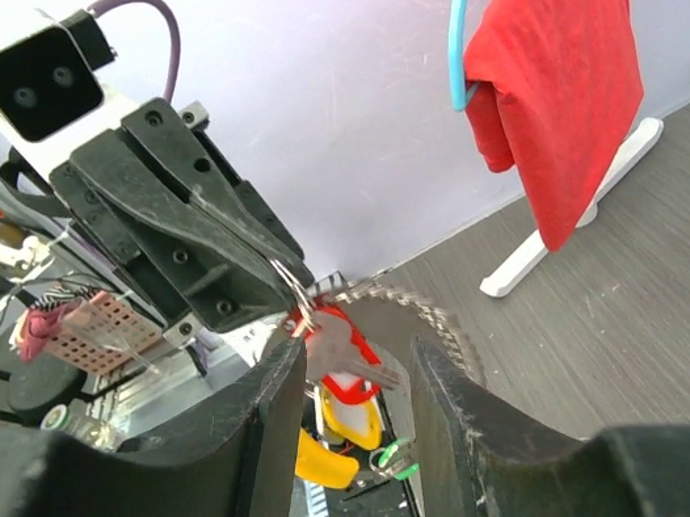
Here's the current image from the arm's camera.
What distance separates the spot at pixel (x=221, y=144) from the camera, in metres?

0.768 m.

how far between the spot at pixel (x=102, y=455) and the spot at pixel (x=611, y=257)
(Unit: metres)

Around 0.725 m, point to point.

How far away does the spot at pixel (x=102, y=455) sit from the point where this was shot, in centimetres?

That's 4.1 cm.

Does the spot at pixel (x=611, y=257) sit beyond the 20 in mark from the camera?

Yep

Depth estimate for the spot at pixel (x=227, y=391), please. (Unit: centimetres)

Estimated at 10.0 cm.

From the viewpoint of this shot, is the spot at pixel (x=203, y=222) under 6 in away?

Nope

